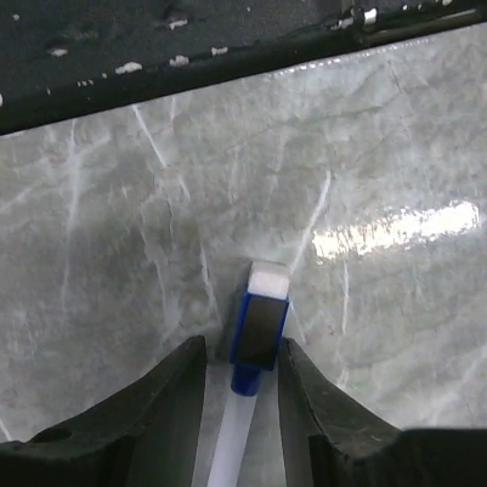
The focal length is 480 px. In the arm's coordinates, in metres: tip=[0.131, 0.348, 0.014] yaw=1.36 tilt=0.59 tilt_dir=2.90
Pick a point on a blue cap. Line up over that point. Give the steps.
Blue cap: at (245, 379)
Where the gripper would land: (238, 348)
Offset right in the image ≈ 0.002 m
Offset up in the image ≈ -0.011 m
Image right, in the arm's axes = (cos(yaw), sin(yaw)) = (cos(1.36), sin(1.36)) = (0.209, 0.978)
Image up, in the arm's axes = (-sin(yaw), cos(yaw)) = (-0.978, 0.209)
Move = offset right × image right + offset up × image up = 0.002 × (0.209, 0.978) + (-0.011) × (-0.978, 0.209) = (0.011, 0.000) m
Target = tip + move = (0.131, 0.348) + (0.011, 0.000) = (0.142, 0.348) m
Distance to move = √(0.011² + 0.000²) = 0.011 m
Lined up before moving (within 0.02 m)? 0.011 < 0.02, so yes
